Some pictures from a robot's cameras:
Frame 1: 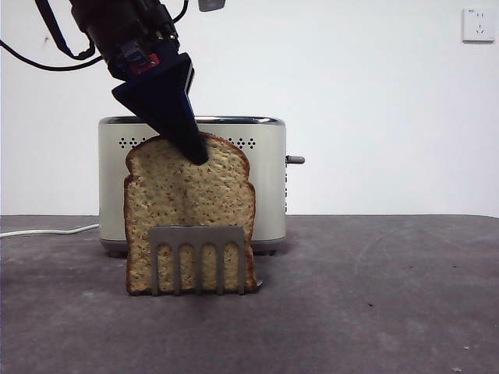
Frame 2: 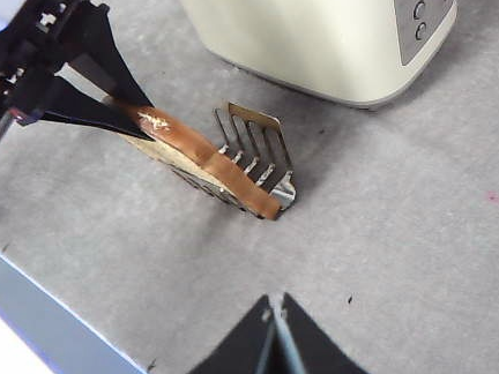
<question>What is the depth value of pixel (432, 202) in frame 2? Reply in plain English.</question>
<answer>The estimated depth of pixel (432, 202) in frame 2 from the camera is 40.0cm.</answer>
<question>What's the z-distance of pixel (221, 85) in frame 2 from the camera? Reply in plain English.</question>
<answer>From the lens, pixel (221, 85) in frame 2 is about 54.9cm away.</answer>
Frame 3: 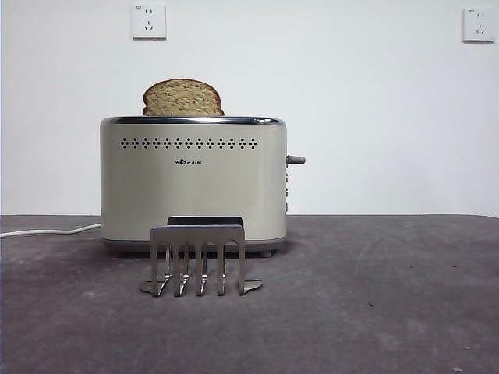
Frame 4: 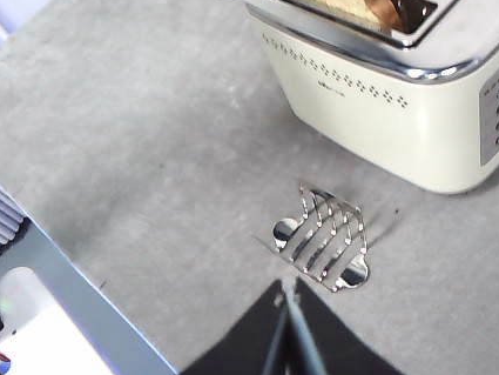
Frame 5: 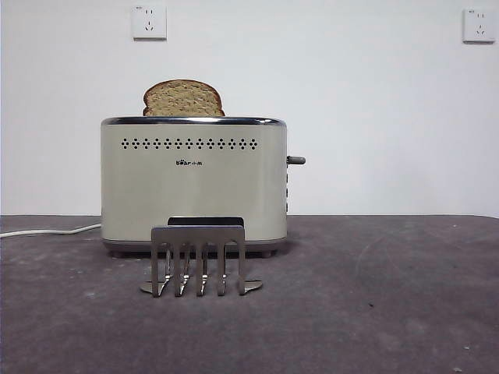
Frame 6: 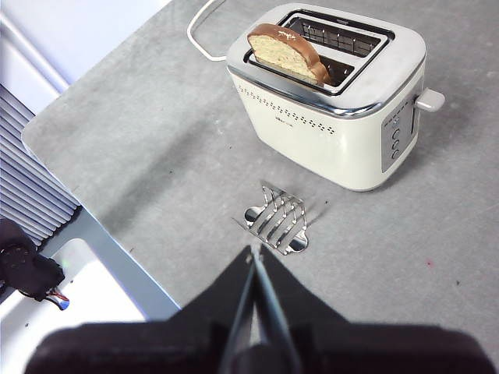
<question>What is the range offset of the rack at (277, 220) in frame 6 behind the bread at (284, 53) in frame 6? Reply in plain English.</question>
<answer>The difference in camera distance, the rack at (277, 220) in frame 6 minus the bread at (284, 53) in frame 6, is 12.5cm.</answer>
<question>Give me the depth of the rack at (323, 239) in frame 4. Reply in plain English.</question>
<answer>Along the camera's viewing axis, the rack at (323, 239) in frame 4 is 52.7cm out.</answer>
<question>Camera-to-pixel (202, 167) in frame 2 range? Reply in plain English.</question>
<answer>The camera is separated from pixel (202, 167) in frame 2 by 35.5cm.</answer>
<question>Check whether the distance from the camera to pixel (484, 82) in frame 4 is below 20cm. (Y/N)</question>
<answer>N</answer>
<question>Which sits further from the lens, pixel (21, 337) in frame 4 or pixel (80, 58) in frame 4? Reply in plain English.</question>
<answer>Looking at pixel (80, 58) in frame 4 and pixel (21, 337) in frame 4, the one further back is pixel (80, 58) in frame 4.</answer>
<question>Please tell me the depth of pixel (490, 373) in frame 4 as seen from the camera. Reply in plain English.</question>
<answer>The range from the camera to pixel (490, 373) in frame 4 is 41.0cm.</answer>
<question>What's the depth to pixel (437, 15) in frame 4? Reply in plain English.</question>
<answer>Pixel (437, 15) in frame 4 lies at roughly 38.4cm from the camera.</answer>
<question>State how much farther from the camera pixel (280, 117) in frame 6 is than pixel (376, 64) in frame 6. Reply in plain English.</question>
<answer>Along the viewing axis, pixel (280, 117) in frame 6 lies beyond pixel (376, 64) in frame 6 by 7.8cm.</answer>
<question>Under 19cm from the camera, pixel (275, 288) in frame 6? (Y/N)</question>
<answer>Y</answer>
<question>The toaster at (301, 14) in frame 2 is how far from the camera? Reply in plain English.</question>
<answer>The camera is separated from the toaster at (301, 14) in frame 2 by 39.8cm.</answer>
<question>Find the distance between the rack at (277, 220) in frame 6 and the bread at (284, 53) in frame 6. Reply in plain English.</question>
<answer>A straight line from the rack at (277, 220) in frame 6 to the bread at (284, 53) in frame 6 would be 24.2cm long.</answer>
